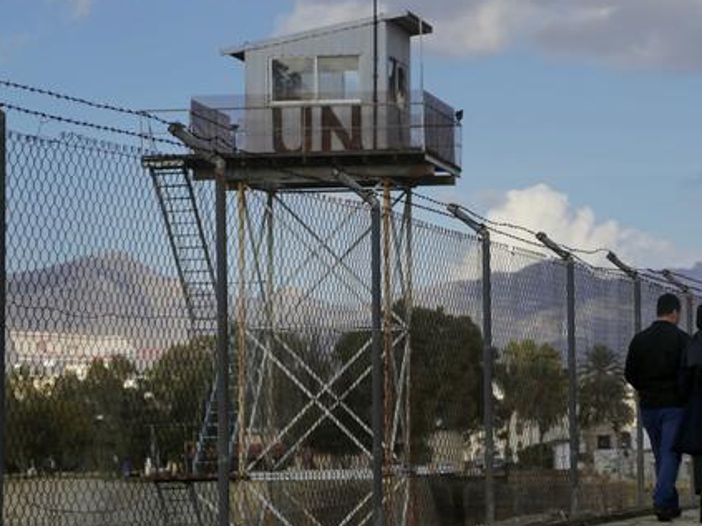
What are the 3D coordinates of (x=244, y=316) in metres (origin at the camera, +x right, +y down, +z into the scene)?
(-0.62, 0.31, 12.57)

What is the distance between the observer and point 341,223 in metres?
13.6

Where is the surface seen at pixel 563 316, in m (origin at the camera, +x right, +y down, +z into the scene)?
(1.74, 0.43, 17.64)

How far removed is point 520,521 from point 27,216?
7.04 metres

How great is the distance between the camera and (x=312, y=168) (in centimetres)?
3592

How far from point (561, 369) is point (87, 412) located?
26.3ft

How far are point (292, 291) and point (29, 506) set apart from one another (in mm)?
4007

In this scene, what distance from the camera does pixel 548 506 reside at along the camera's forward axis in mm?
16813

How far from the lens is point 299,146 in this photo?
119 feet

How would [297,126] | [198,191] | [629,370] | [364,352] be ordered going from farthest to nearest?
[297,126]
[629,370]
[364,352]
[198,191]

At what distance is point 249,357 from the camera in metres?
12.9

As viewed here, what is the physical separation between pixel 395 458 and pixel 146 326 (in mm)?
4163

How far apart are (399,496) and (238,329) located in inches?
92.1

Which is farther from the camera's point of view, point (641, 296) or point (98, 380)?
point (641, 296)

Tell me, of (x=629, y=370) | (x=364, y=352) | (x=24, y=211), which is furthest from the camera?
(x=629, y=370)

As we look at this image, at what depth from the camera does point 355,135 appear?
36305mm

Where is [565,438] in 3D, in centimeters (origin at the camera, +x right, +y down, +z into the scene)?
(176, 144, 1769)

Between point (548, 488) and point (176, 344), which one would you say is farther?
point (548, 488)

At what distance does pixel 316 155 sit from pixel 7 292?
26.5 m

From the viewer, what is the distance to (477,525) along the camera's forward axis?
1533 centimetres

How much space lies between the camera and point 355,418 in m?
14.4

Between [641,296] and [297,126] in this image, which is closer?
[641,296]

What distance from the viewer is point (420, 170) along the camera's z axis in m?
35.8
